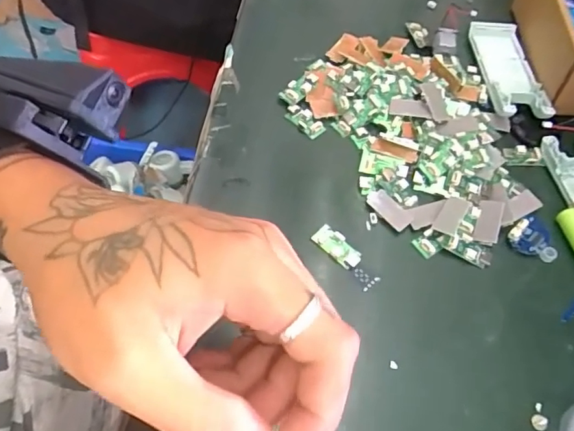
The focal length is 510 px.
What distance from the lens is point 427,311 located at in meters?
0.302

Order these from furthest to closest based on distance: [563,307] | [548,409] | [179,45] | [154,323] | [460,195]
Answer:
[179,45], [460,195], [563,307], [548,409], [154,323]

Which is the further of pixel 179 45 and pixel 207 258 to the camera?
pixel 179 45

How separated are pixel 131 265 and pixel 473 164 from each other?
0.253m

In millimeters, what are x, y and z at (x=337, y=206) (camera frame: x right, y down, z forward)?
(33, -6, 335)

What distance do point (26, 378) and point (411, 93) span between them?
1.259 ft

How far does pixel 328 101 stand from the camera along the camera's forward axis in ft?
1.231

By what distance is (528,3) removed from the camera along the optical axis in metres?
0.415

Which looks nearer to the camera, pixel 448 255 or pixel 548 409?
pixel 548 409

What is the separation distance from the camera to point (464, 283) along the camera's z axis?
31.3cm

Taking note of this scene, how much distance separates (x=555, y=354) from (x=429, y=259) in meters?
0.087

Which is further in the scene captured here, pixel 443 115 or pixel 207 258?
pixel 443 115

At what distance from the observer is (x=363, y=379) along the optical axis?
0.281 m

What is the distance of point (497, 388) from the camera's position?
28.1 cm

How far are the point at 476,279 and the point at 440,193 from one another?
62 mm

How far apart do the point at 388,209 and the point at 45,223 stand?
21.0 cm

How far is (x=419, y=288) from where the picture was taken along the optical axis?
310 mm

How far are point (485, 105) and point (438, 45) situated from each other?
6.5cm

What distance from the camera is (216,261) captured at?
0.176 m

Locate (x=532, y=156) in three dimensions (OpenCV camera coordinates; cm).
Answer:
(17.6, -4.2, 36.6)

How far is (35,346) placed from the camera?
0.436 meters

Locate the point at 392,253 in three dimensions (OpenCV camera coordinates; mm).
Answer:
(66, 24, 322)

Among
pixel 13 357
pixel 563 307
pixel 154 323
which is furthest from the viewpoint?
pixel 13 357
